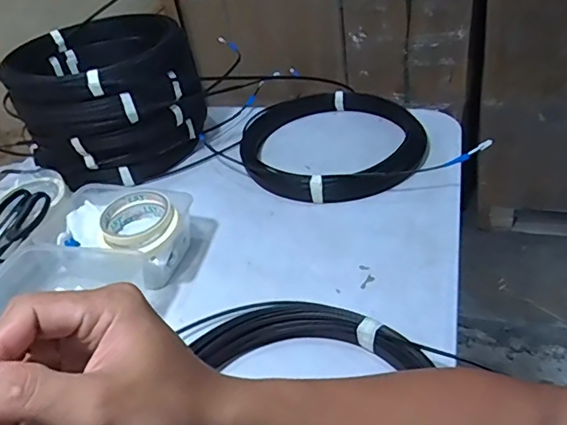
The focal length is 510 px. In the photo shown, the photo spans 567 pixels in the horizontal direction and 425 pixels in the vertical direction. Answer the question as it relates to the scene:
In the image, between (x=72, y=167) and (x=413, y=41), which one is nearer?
(x=72, y=167)

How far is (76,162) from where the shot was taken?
776 millimetres

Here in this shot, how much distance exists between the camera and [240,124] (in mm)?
881

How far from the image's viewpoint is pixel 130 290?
26.7 cm

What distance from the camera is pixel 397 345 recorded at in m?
0.477

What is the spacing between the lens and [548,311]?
1.352m

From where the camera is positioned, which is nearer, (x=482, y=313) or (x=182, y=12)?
(x=482, y=313)

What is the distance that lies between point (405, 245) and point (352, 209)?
0.325ft

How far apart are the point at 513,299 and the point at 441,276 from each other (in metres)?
0.979

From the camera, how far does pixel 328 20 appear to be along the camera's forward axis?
1.366m

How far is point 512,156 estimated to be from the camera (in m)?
1.459

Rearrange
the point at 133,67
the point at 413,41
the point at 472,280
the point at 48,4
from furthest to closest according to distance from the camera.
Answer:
the point at 472,280 → the point at 413,41 → the point at 48,4 → the point at 133,67

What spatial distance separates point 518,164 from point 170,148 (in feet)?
3.562

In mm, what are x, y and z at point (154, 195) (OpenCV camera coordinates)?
(-166, -22, 658)

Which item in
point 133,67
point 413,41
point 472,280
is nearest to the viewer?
point 133,67

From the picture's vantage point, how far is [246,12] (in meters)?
1.443

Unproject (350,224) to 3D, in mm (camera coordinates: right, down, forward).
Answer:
(88, 15, 669)

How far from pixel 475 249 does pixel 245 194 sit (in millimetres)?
1111

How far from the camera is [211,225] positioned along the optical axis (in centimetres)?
71.0

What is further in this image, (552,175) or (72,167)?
(552,175)

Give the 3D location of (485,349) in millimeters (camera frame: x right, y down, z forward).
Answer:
(516, 350, 1302)

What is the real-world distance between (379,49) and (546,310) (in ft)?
2.734

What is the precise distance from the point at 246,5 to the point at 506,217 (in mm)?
1015
